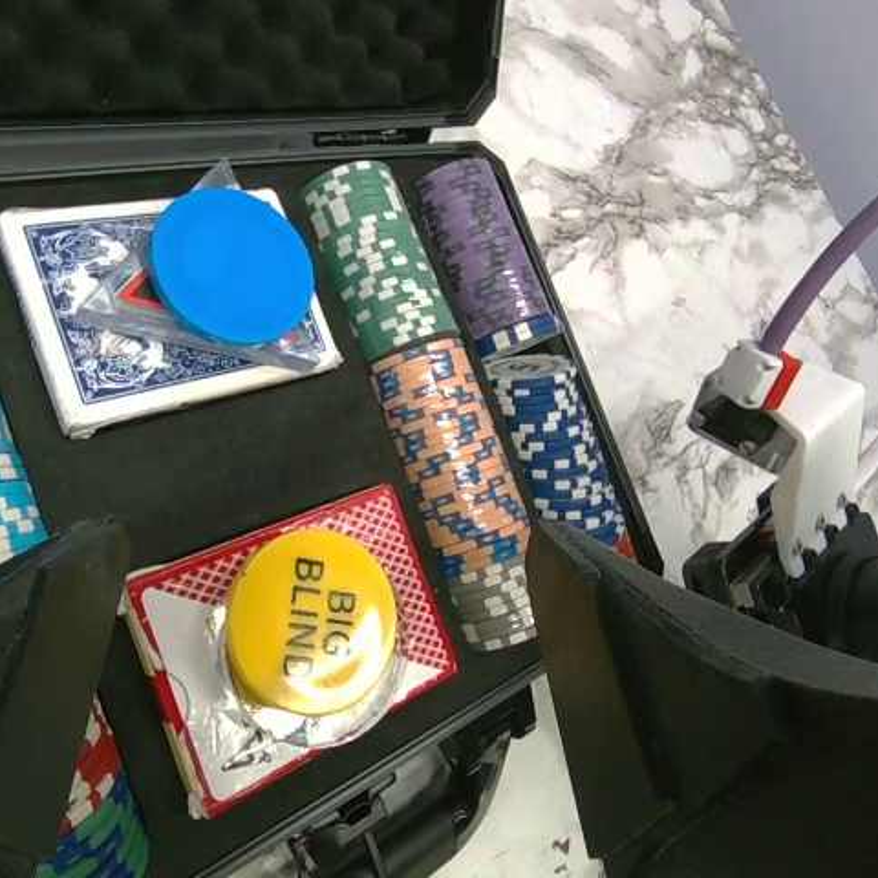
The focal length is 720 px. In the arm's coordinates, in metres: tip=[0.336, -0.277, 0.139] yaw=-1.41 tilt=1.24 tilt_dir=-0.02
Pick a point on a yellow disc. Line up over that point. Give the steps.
Yellow disc: at (310, 604)
Going straight down, the gripper lands at: (244, 570)
Error right in the picture ≈ 0.019 m
Error up in the picture ≈ -0.008 m
Picture right, in the arm's axes = (cos(yaw), sin(yaw)) = (cos(-1.41), sin(-1.41)) = (0.160, -0.987)
Picture up, in the arm's axes = (-sin(yaw), cos(yaw)) = (0.987, 0.160)
Move = error right × picture right + error up × picture up = 0.019 × (0.160, -0.987) + (-0.008) × (0.987, 0.160) = (-0.005, -0.020) m
Target = tip + move = (0.336, -0.277) + (-0.005, -0.020) = (0.331, -0.297) m
Length of the move = √((-0.005)² + (-0.020)²) = 0.021 m
Lined up before the move (within 0.02 m)? 0.021 ≥ 0.02, so no
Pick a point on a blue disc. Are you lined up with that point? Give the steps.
Blue disc: at (229, 260)
Going straight down, the gripper lands at: (244, 570)
Error right in the picture ≈ -0.011 m
Error up in the picture ≈ 0.089 m
Picture right, in the arm's axes = (cos(yaw), sin(yaw)) = (cos(-1.41), sin(-1.41)) = (0.160, -0.987)
Picture up, in the arm's axes = (-sin(yaw), cos(yaw)) = (0.987, 0.160)
Move = error right × picture right + error up × picture up = -0.011 × (0.160, -0.987) + 0.089 × (0.987, 0.160) = (0.086, 0.025) m
Target = tip + move = (0.336, -0.277) + (0.086, 0.025) = (0.422, -0.252) m
Length of the move = √(0.086² + 0.025²) = 0.090 m
Lined up (within 0.02 m)? 0.090 ≥ 0.02, so no
